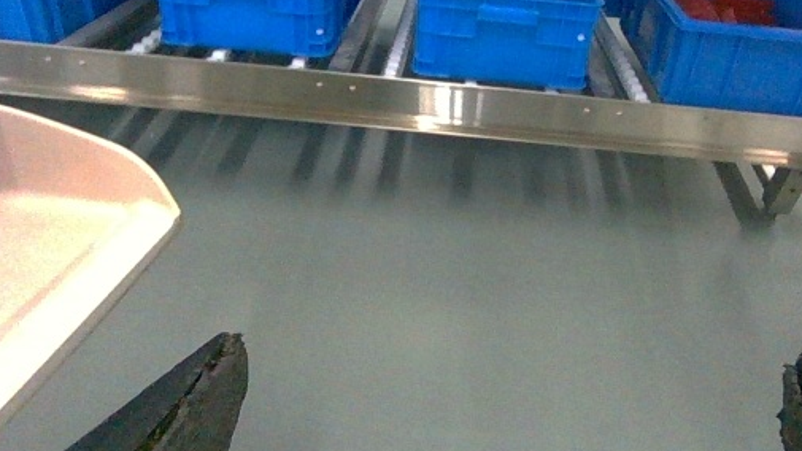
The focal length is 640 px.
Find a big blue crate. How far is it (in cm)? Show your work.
Pixel: (505, 10)
Endpoints: (419, 4), (596, 21)
Span in pixels = sqrt((596 - 419)**2 + (21 - 4)**2) = 178 px
True span ~ 31.0 cm
Distance = focal length * true span / span in pixels = 640 * 31.0 / 178 = 111.5 cm
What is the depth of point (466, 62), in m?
1.169
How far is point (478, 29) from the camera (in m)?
1.131
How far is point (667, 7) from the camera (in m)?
1.119
